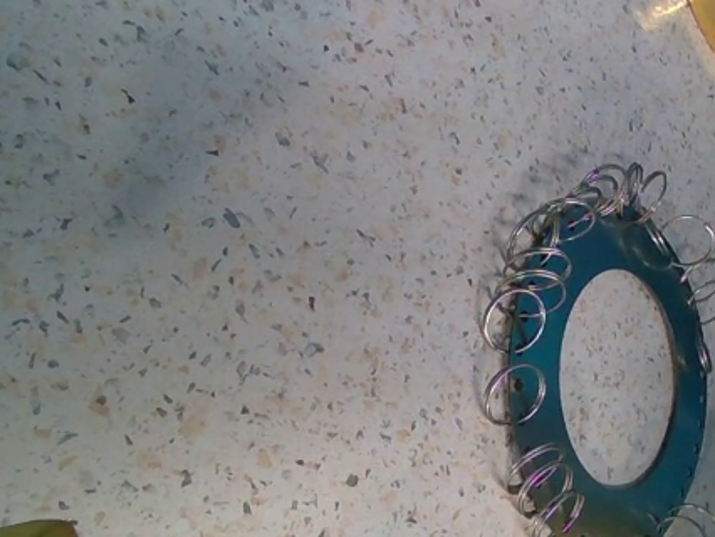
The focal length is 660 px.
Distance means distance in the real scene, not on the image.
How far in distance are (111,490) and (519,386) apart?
0.420ft

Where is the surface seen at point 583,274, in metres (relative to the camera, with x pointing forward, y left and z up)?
(0.240, -0.084, -0.002)

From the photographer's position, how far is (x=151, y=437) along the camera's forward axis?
0.14 meters

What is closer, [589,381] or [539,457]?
[539,457]

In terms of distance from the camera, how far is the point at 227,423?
0.498 feet

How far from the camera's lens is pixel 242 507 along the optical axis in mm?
151

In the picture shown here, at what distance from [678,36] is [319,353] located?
0.847 ft

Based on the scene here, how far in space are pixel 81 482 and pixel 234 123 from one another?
0.290 feet

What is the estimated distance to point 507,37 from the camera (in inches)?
9.19

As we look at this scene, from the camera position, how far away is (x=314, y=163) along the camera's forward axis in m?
0.18

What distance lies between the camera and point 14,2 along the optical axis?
0.14 meters

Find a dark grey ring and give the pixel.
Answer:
(616, 510)

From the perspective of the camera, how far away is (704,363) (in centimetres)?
28.7

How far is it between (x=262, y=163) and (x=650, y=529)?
208 millimetres

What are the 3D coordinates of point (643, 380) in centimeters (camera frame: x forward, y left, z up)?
(26.1, -11.9, -4.6)

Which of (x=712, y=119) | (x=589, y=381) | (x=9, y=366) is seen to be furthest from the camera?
(x=712, y=119)

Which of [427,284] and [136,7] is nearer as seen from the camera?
[136,7]

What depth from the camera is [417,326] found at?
0.624 feet
